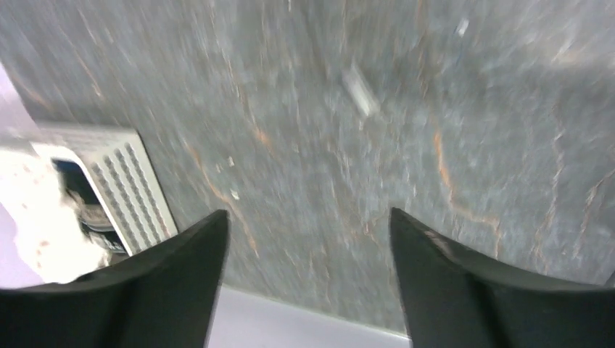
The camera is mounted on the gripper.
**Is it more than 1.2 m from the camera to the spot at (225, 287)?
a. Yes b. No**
b

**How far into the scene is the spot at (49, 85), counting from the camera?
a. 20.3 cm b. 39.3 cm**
b

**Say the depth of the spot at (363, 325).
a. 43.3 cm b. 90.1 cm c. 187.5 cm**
a

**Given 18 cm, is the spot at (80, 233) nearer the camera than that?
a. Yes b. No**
b

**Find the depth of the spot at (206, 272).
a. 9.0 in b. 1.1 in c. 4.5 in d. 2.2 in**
c

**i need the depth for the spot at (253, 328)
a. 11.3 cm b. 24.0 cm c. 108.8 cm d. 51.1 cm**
d

